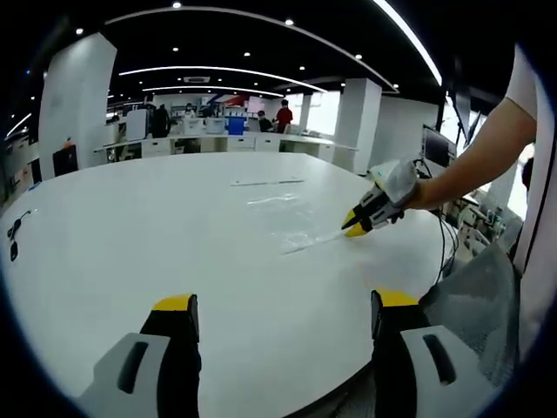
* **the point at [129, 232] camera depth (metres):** 0.286
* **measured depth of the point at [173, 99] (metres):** 5.038
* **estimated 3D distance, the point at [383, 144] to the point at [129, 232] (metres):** 5.631
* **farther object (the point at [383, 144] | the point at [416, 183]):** point at [383, 144]
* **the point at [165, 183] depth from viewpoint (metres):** 0.539
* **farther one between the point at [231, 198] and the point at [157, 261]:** point at [231, 198]
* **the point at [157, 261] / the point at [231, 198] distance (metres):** 0.285
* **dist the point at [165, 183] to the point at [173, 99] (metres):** 7.018
